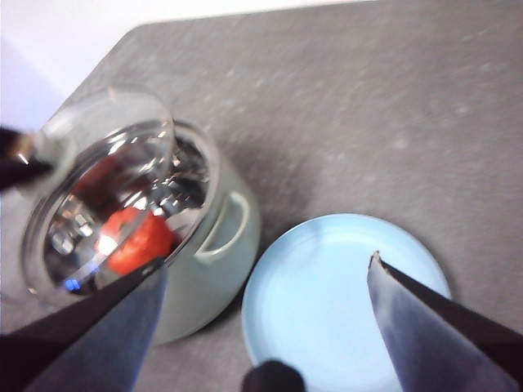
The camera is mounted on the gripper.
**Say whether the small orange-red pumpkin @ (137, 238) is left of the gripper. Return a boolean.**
True

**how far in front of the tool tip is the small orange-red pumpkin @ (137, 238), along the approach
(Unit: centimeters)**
23.0

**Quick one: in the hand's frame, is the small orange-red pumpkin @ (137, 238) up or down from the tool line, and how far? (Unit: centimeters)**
down by 11.1

